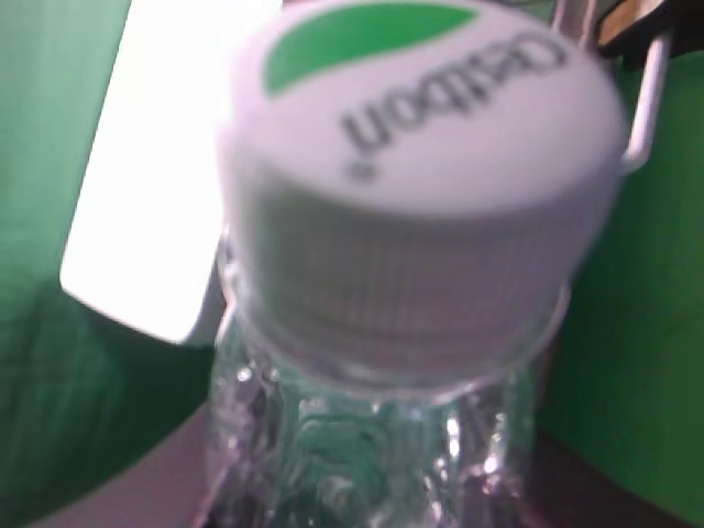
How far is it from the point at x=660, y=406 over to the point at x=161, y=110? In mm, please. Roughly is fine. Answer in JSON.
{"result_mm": 417}
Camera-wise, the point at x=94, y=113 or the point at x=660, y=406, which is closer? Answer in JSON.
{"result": "point at x=660, y=406"}
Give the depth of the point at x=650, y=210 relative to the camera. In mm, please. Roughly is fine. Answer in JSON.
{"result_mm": 430}
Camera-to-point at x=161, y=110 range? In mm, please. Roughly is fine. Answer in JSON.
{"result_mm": 386}
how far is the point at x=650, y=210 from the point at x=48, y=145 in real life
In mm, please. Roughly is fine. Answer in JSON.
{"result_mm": 486}
